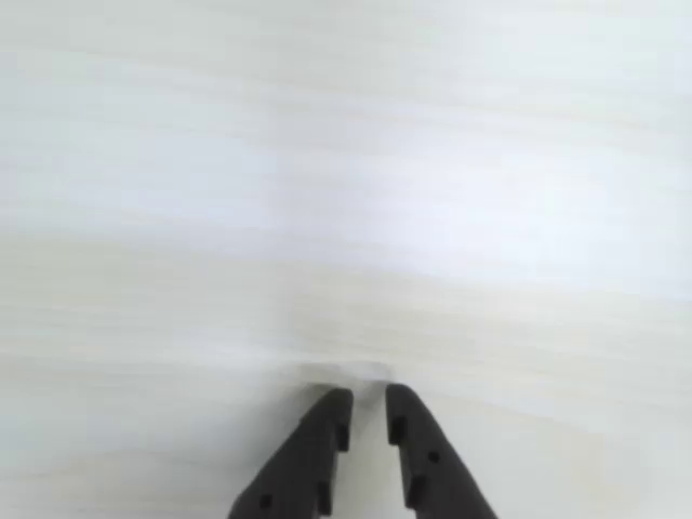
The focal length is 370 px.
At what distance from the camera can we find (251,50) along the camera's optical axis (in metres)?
0.117

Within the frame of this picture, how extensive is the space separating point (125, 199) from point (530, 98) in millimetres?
131

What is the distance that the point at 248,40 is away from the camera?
117mm

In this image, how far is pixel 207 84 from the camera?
0.117m

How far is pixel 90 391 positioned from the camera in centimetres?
11.9

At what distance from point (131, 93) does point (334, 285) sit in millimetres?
87

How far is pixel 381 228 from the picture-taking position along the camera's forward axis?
0.119 meters

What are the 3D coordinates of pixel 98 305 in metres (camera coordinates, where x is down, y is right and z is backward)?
(0.007, -0.068, -0.119)

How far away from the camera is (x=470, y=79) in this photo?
11.9cm

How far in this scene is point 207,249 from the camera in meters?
0.119

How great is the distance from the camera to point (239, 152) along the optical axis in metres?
0.118

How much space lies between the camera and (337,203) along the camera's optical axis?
119 mm

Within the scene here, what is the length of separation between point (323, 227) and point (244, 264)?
28mm

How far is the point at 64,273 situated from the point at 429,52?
0.134 m

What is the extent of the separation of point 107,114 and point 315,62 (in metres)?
0.067

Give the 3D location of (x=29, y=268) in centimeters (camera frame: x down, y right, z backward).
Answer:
(-0.5, -9.0, -11.8)

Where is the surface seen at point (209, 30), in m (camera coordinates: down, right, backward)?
(-0.079, -0.033, -0.117)

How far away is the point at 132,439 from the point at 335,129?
0.386 ft
